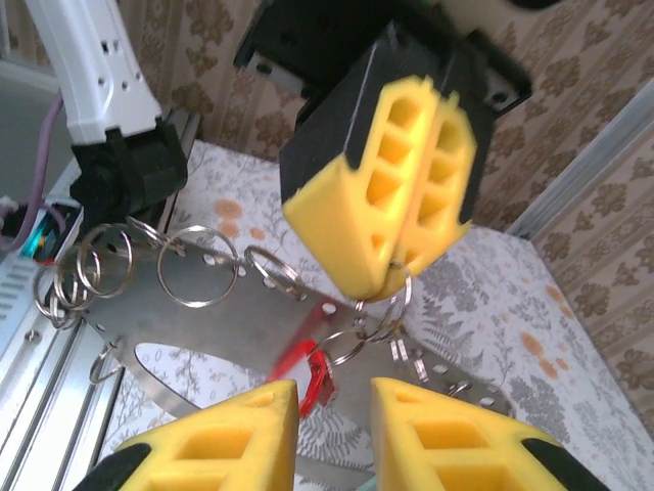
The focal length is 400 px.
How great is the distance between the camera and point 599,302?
0.730 m

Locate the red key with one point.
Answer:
(310, 373)

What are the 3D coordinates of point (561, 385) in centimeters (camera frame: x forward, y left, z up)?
(57.3, -33.6, -20.3)

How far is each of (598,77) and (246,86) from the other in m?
0.599

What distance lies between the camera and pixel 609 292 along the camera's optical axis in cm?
71.6

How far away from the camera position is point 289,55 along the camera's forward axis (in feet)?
0.461

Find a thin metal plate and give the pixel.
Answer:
(203, 313)

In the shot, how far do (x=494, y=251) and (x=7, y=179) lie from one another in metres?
0.753

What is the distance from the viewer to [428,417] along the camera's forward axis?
0.232 feet

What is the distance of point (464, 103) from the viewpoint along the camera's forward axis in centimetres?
12.4

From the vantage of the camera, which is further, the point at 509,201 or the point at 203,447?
the point at 509,201

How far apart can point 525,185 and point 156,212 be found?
73.1 cm

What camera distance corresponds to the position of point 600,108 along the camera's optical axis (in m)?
0.722

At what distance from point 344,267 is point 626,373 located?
76.1cm

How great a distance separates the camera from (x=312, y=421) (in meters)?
0.388

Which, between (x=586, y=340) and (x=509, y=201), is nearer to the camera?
(x=586, y=340)

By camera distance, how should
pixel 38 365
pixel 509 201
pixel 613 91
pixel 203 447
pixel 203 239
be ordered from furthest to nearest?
pixel 509 201 → pixel 613 91 → pixel 203 239 → pixel 38 365 → pixel 203 447

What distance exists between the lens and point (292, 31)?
0.131 metres

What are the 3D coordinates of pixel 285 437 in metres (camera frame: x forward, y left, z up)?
(0.073, 0.008, -0.035)
